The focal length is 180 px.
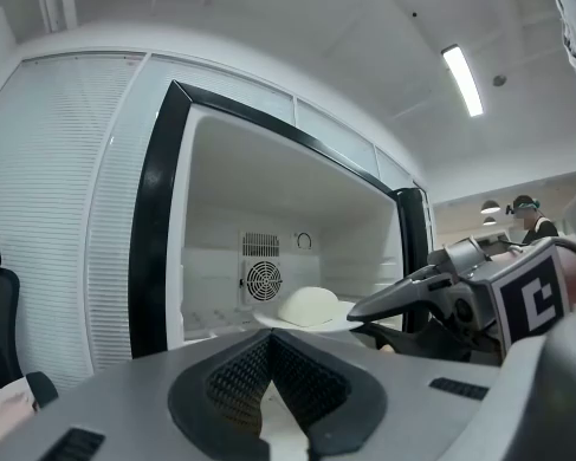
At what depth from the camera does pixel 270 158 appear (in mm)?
178

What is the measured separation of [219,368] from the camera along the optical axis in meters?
0.058

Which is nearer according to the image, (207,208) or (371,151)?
(207,208)

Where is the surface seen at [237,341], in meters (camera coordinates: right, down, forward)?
(-0.027, 0.060, 0.083)

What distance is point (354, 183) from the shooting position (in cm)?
24.5

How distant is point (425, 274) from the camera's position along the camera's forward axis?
6.49 inches

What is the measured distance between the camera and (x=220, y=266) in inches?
11.75

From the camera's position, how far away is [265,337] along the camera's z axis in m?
0.091

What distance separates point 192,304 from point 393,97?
3471 mm

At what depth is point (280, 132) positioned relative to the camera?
15.8 centimetres

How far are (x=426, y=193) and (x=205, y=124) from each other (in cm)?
380.1

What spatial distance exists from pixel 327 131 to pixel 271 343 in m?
1.573

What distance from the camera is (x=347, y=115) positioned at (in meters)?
1.618

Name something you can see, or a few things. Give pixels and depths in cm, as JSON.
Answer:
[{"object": "fan grille", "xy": [261, 280], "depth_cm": 33.7}, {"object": "plate", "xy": [340, 319], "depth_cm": 17.4}]

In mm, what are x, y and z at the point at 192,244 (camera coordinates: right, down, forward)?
(-160, 21, 273)

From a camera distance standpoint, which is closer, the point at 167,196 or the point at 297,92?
the point at 167,196

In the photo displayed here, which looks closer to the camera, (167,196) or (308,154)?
(167,196)

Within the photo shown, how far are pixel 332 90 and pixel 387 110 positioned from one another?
1364mm
